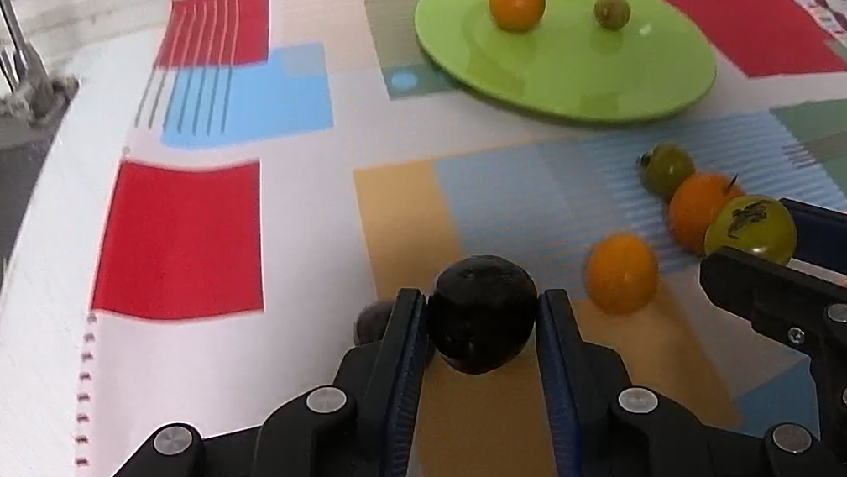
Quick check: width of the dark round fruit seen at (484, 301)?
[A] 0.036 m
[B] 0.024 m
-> B
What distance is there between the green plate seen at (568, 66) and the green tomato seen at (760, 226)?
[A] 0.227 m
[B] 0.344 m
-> A
